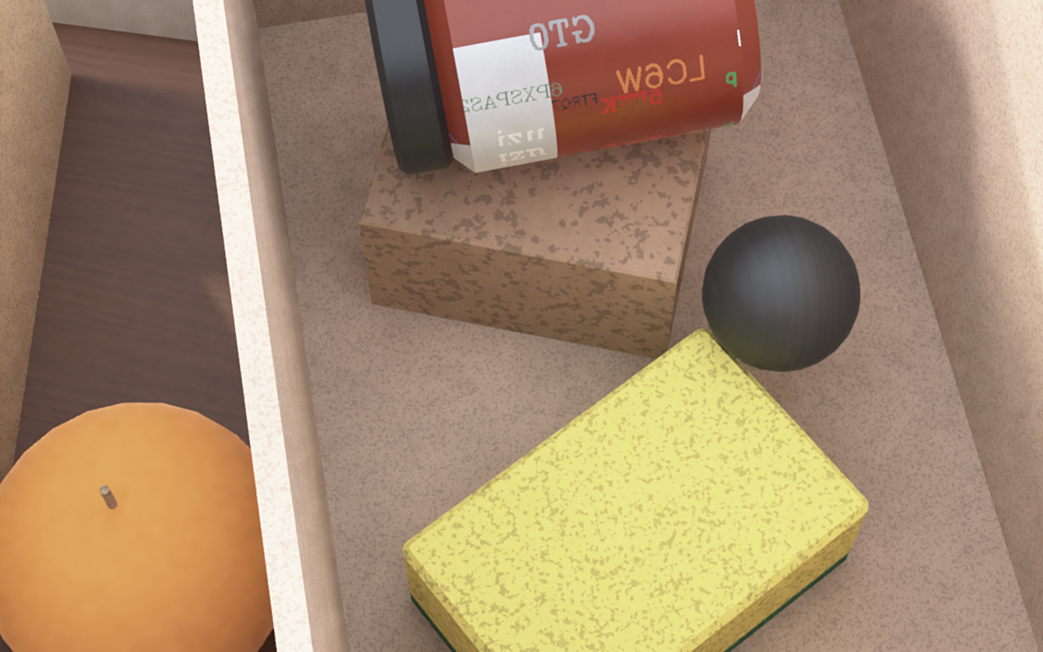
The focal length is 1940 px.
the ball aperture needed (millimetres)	42
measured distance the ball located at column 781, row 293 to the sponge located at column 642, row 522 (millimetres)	70
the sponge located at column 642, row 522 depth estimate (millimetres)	510
